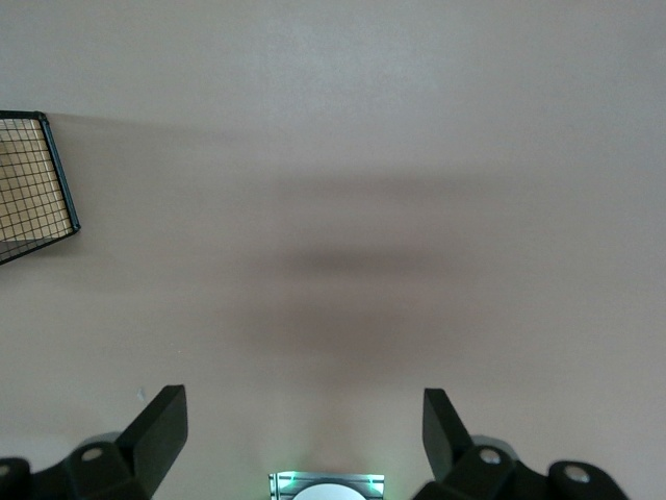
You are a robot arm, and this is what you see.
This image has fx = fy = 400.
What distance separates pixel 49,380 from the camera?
About 0.641 m
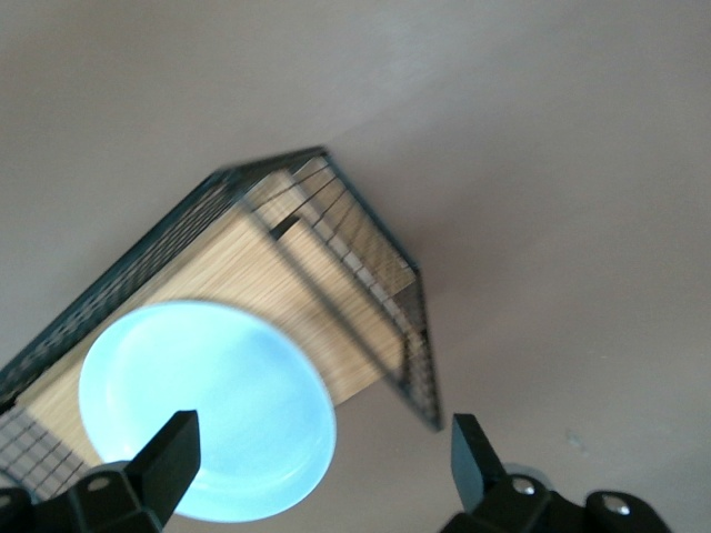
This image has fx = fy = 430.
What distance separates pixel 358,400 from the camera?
About 0.500 m
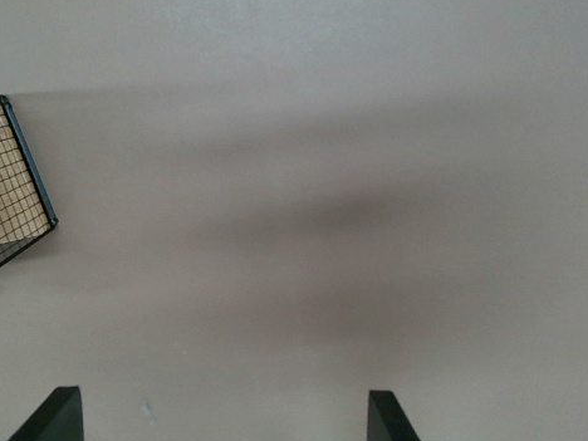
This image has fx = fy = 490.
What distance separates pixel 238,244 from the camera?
About 0.561 m
